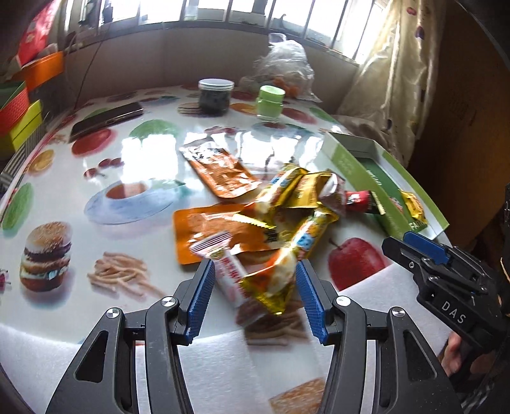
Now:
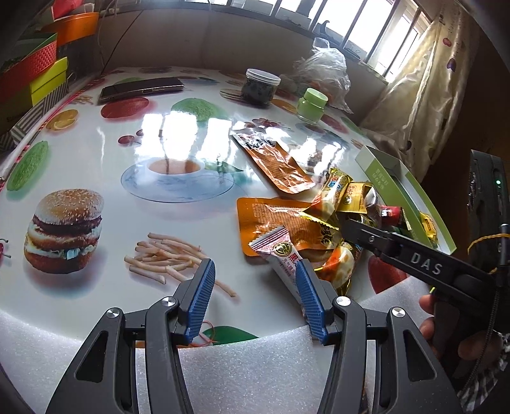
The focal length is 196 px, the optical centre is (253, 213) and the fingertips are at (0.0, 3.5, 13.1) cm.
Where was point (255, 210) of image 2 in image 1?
[190, 220]
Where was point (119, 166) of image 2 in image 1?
[84, 197]
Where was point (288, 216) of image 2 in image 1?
[224, 221]
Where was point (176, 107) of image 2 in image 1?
[133, 132]
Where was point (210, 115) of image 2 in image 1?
[164, 134]
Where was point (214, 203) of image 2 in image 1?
[156, 218]
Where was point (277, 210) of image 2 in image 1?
[212, 217]
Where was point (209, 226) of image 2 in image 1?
[150, 240]
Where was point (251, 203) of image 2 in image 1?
[187, 214]
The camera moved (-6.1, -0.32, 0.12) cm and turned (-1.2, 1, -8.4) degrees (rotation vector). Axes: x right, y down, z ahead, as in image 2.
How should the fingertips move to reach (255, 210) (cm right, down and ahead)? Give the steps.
Same point in image 1: (190, 220)
Lens distortion: small
Without the rotation = (190, 220) rotated by (1.2, -1, 8.4) degrees = (186, 206)
Disparity in x = 186 − 255 = -69 px
Pixels from centre = 186 − 253 = -67 px
Depth = (focal length × move right − pixels from centre × move ahead) / disparity = (196 × (-6.1) − (-67) × 0.12) / (-69) = (-1195.6 − (-8.04)) / (-69) = -1187.56 / (-69) = 17.2 cm
Right of the camera = (x − centre x) × depth / focal length = (255 − 253) × 17.2 / 196 = 0.2 cm
Down from the camera = (y − centre y) × depth / focal length = (210 − 213) × 17.2 / 196 = -0.3 cm
From the fingertips = (right, down, depth) − fingertips = (0.2, -0.3, 17.2) − (0.0, 3.5, 13.1) = (0.2, -3.8, 4.1) cm
Would the fingertips close on that exact spot? no
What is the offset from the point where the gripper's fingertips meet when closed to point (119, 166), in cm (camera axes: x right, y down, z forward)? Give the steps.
Same point in image 1: (84, 197)
Lens distortion: too large to triangulate
Depth by eye ≈ 15.8 cm
Right of the camera ≈ -13.3 cm
Down from the camera ≈ -4.7 cm
From the fingertips = (right, down, depth) − fingertips = (-13.3, -4.7, 15.8) − (0.0, 3.5, 13.1) = (-13.3, -8.2, 2.7) cm
Would the fingertips close on that exact spot? no
